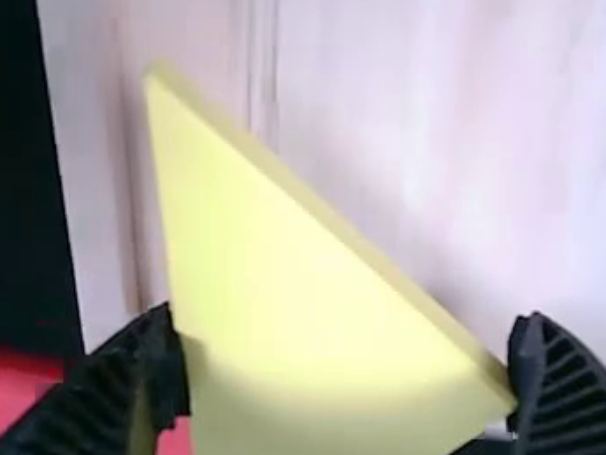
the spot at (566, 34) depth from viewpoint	12.3 cm
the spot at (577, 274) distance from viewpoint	14.4 cm
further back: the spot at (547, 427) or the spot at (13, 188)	the spot at (13, 188)
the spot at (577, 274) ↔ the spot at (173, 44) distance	8.1 cm
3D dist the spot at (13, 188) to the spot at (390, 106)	7.2 cm
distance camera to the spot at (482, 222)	14.0 cm
